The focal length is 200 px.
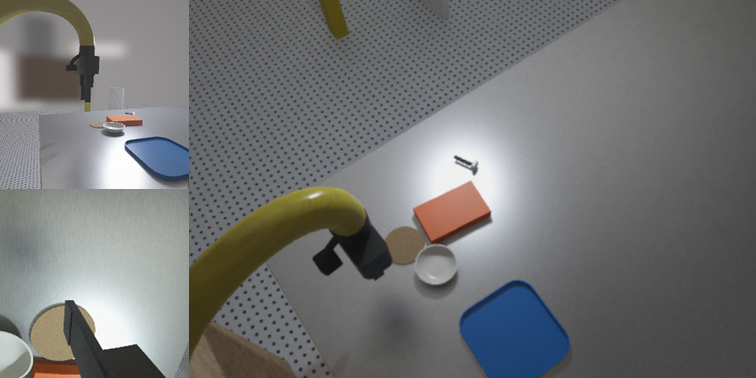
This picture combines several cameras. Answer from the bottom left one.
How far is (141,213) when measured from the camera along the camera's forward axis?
0.27 metres

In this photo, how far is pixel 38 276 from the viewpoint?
24.6 cm

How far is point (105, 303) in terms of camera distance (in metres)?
0.29

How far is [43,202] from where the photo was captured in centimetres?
22.2

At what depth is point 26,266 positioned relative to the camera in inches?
9.34

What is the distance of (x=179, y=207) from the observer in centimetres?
29.5

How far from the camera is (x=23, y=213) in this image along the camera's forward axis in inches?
8.55
